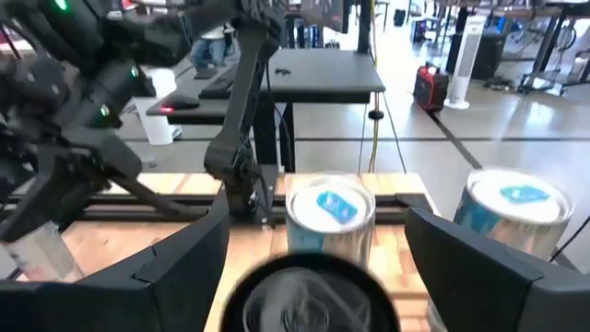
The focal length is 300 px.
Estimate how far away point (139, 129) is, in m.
3.05
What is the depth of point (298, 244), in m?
0.17
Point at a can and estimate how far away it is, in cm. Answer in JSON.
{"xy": [330, 202], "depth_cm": 17.2}
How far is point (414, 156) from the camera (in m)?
2.44
